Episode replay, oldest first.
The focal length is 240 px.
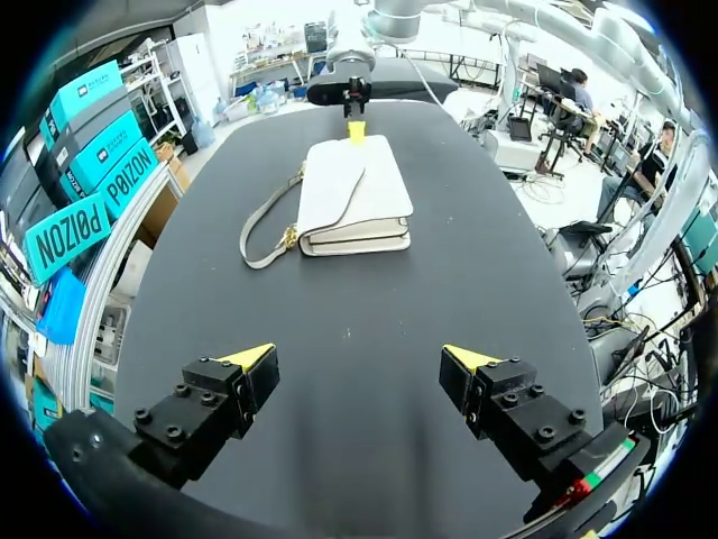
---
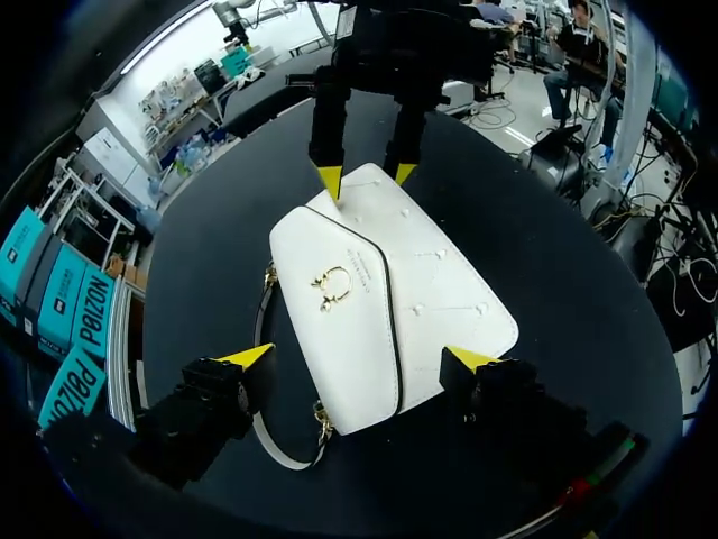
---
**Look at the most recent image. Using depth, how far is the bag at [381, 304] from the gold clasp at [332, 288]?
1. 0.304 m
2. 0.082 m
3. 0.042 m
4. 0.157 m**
3. 0.042 m

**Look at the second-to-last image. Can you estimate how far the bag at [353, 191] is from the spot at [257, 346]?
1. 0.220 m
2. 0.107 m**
1. 0.220 m

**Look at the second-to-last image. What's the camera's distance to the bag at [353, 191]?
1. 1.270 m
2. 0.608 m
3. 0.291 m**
3. 0.291 m

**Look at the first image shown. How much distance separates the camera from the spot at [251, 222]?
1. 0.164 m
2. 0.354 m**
2. 0.354 m

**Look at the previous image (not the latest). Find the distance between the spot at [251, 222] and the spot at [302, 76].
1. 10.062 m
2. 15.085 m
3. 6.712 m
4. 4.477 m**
4. 4.477 m

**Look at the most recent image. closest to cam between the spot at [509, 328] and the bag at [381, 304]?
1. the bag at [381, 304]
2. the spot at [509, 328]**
2. the spot at [509, 328]

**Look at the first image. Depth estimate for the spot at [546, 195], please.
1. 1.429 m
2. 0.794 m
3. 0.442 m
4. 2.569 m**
1. 1.429 m

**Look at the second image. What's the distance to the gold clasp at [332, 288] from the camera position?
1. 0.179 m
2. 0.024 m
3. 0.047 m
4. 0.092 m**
1. 0.179 m

